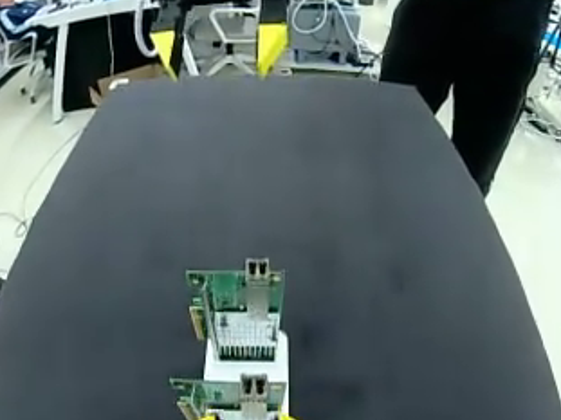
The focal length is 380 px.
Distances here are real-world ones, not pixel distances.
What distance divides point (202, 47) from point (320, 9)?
2.587 feet

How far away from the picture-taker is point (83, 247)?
0.443 meters

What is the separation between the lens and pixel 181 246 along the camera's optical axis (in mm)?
446

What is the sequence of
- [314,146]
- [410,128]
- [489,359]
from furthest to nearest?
[410,128] > [314,146] > [489,359]

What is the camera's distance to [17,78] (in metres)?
2.886

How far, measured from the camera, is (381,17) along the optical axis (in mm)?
3996

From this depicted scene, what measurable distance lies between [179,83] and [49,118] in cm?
203.5

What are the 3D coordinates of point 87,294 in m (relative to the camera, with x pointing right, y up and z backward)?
(-0.222, -0.091, -0.392)

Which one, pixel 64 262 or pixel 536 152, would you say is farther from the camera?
pixel 536 152

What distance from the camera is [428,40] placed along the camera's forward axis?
89.9cm

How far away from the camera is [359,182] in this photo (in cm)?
53.5

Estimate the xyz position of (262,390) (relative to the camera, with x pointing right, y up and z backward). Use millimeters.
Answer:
(-9, -92, -180)

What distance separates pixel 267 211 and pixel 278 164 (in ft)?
0.326

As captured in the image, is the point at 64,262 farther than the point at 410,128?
No

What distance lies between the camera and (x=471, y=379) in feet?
1.067

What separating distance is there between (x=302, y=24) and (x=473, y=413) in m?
2.465

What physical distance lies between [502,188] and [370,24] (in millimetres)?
2608

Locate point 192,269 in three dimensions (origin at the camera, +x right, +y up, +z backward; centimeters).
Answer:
(-10.0, -6.6, -42.1)

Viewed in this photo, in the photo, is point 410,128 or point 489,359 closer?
point 489,359

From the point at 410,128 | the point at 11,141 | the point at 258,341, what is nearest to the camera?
the point at 258,341

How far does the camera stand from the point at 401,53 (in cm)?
97.4

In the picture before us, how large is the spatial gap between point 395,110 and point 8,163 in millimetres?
2213

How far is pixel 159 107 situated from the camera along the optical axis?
69.0 cm
